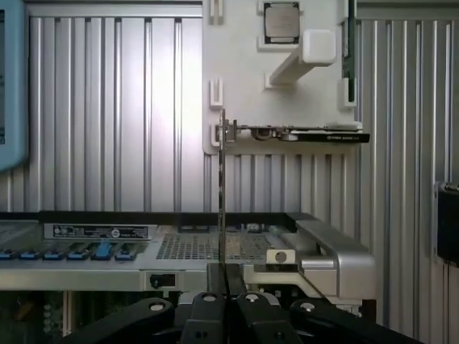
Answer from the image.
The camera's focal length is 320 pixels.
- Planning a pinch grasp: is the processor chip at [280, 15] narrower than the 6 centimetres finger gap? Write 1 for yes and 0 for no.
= 1
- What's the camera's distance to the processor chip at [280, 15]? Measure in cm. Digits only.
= 39.6
